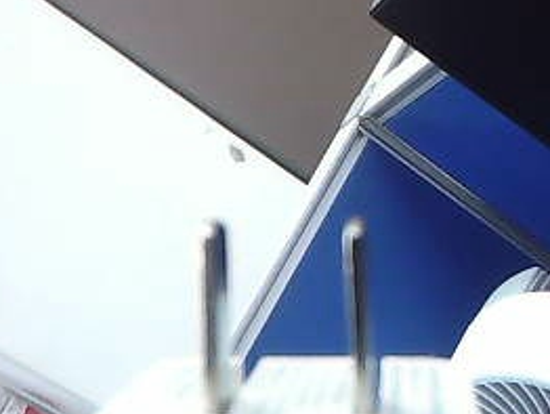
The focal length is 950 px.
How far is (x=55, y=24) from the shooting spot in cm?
196.6

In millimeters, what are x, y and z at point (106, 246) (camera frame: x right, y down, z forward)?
(-325, 80, 1914)

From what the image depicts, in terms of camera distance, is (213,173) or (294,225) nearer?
(294,225)

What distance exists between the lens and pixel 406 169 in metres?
0.882

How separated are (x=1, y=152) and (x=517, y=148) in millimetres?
1304

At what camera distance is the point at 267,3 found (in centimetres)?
208.2

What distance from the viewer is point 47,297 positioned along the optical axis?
186.9cm

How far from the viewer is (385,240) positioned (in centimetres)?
86.8

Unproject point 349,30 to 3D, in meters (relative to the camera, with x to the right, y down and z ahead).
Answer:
(0.164, -0.380, 2.122)

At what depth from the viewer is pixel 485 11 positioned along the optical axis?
0.422 m

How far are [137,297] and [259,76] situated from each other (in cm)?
52.7

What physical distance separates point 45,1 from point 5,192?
381 mm

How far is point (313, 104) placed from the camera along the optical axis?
208.1 cm

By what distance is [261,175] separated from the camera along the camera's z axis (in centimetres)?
203.1

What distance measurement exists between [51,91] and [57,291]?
15.09 inches

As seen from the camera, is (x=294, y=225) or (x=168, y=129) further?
(x=168, y=129)

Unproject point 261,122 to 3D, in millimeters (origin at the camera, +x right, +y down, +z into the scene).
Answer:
(-26, -174, 2047)

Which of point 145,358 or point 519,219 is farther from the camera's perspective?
point 145,358

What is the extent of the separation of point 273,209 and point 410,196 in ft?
3.774

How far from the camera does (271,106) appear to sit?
6.747 feet

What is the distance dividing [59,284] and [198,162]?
36.7cm
